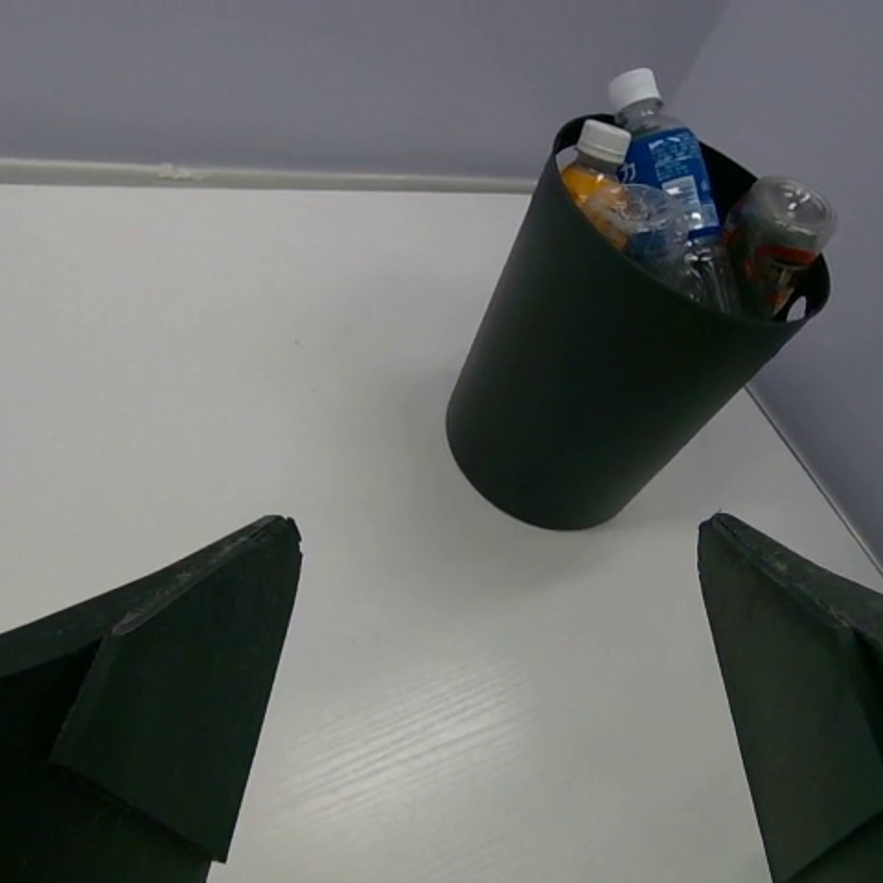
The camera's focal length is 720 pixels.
[request] Where along the depth axis is the bottle seen at (777, 229), counting from the camera in meters? Return JSON.
[reply] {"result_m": 0.435}
[request] If the gripper were to line up with the bottle seen at (777, 229), would it shift left or right? Return JSON.
[reply] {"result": "right"}
